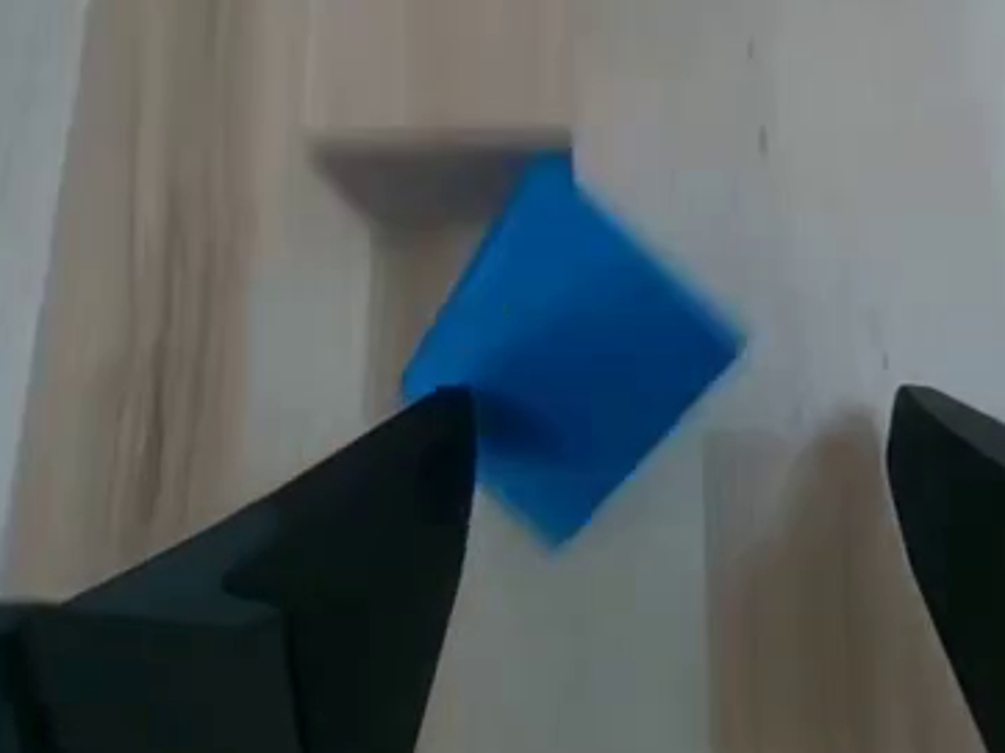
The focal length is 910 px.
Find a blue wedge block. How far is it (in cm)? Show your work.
Pixel: (570, 351)
Edges: (466, 268), (660, 443)
Size in the image = √((660 − 466)² + (443 − 268)²) = 261 px
True size ≈ 2.9 cm
Depth = focal length × true size ÷ size in the image = 910 × 2.9 ÷ 261 = 10.1 cm
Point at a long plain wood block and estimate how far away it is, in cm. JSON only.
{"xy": [440, 23], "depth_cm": 10.2}
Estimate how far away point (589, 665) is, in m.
0.112
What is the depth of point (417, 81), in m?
0.099
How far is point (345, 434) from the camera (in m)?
0.119
